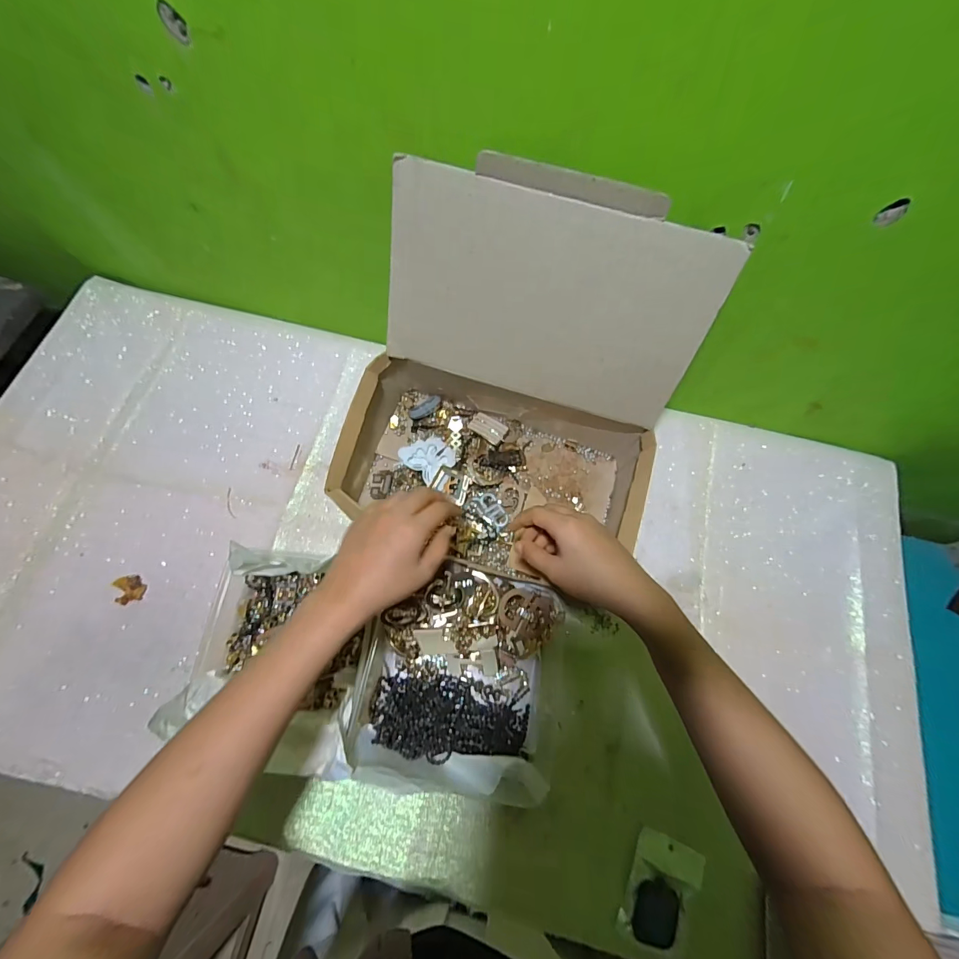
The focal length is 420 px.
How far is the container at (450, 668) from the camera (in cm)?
44.3
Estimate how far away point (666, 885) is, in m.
0.415
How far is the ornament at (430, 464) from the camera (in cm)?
53.3
